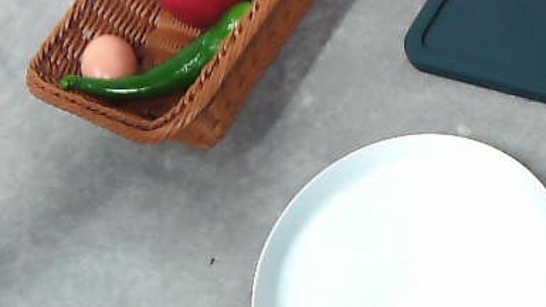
Taking the egg as reference, does the wicker basket at (247,64) lie to the right or left of it in the picture?
1) left
2) right
2)
Pretend the robot grabs the wicker basket at (247,64) and brings it to the green pepper. Does the gripper carry it left or right in the frame?
1) right
2) left
2)
Is the egg more than 2.3 centimetres wide from edge to edge?
1) No
2) Yes
2)
